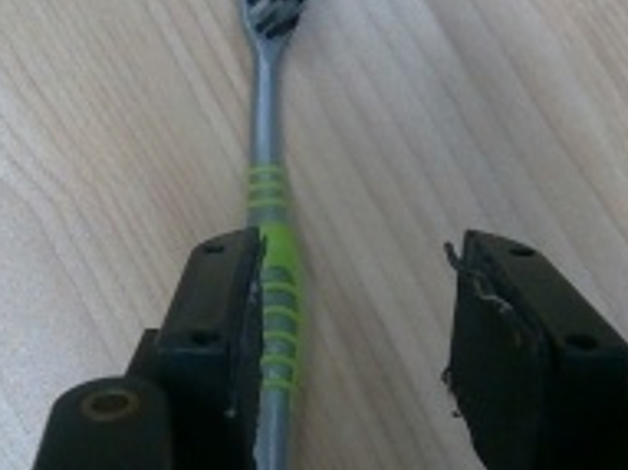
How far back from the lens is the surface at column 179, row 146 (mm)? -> 152 mm.
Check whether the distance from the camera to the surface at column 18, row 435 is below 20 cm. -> Yes.
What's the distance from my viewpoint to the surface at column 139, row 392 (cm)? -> 7.3 cm.
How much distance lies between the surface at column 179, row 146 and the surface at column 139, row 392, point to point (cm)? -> 8.7 cm.
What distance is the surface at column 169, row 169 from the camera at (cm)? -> 15.1 cm.
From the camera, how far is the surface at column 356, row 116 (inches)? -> 6.2 in.
